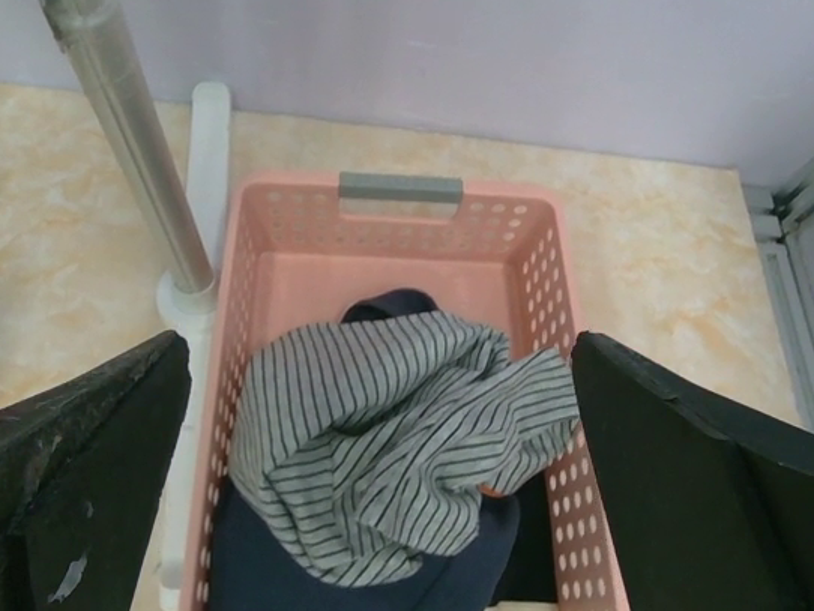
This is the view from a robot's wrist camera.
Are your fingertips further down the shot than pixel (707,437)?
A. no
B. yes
A.
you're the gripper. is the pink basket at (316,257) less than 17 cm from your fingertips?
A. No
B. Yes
A.
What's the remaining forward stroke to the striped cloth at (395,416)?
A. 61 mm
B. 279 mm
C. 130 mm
A.
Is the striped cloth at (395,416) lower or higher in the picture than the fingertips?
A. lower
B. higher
A.
